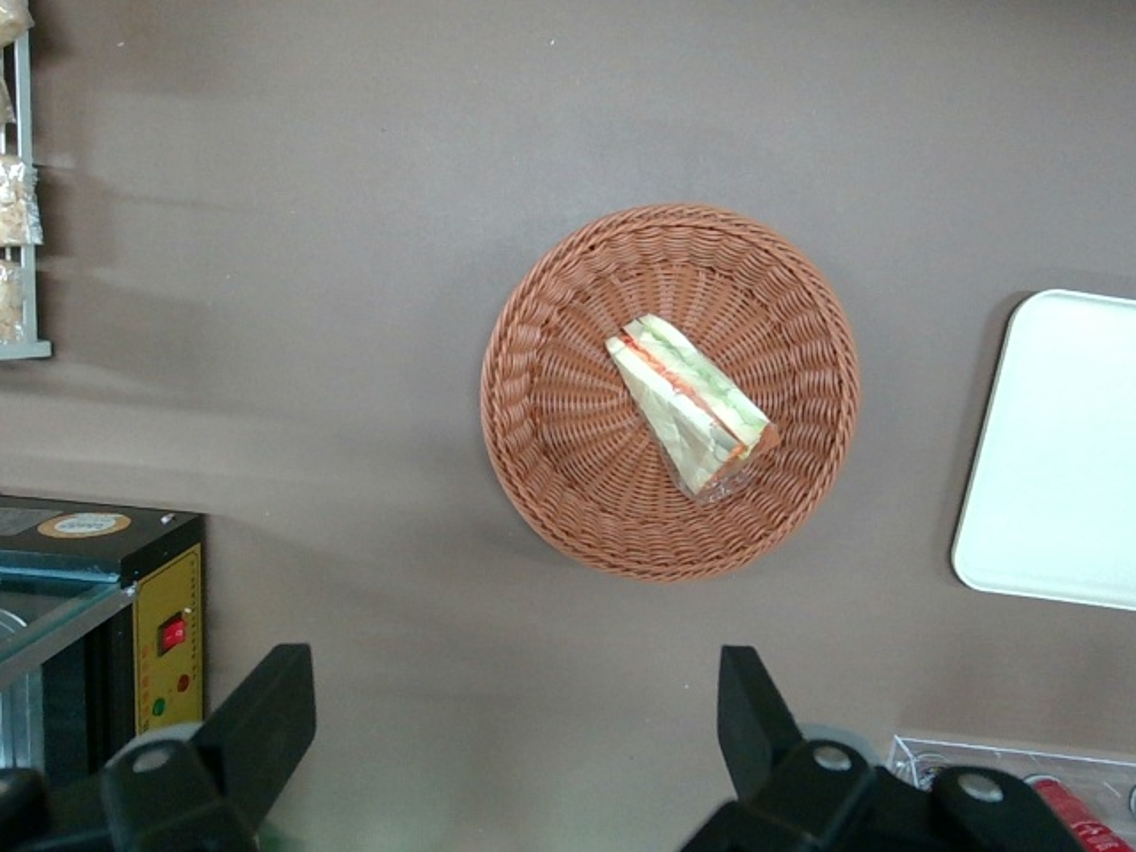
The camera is 22.8 inches above the work surface.
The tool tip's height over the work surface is 16.9 inches.
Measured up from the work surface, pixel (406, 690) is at 0.0 inches.
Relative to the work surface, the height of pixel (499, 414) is 1.9 inches.
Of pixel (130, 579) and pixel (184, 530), pixel (130, 579) is higher.
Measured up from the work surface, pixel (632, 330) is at 1.2 inches.
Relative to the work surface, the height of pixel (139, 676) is 4.3 inches.
